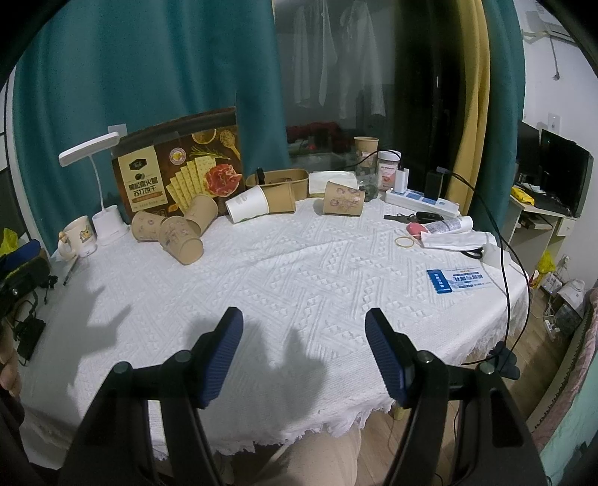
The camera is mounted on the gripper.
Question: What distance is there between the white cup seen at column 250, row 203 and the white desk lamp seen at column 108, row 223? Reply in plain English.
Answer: The estimated distance from the white desk lamp seen at column 108, row 223 to the white cup seen at column 250, row 203 is 44 cm.

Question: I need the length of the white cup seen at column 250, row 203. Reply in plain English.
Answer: The object referred to as the white cup seen at column 250, row 203 is roughly 9 cm long.

